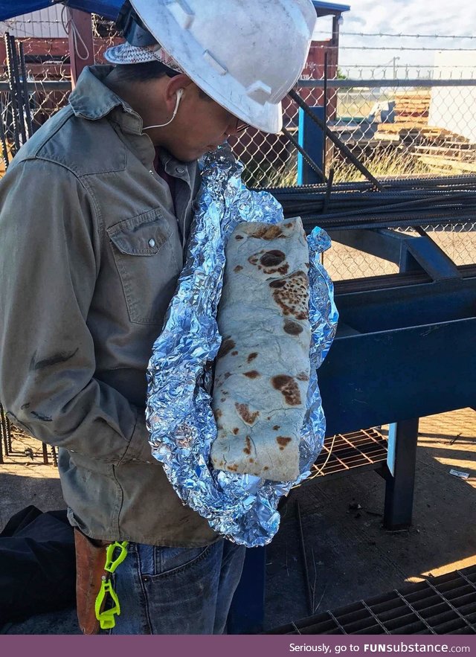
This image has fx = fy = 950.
camera-to-aluminum foil wrapper distance (metres): 1.29
3D dist the aluminum foil wrapper @ [199, 352] to the flour tortilla @ [262, 351] (metres): 0.09
the blue jeans depth value (metres): 1.36
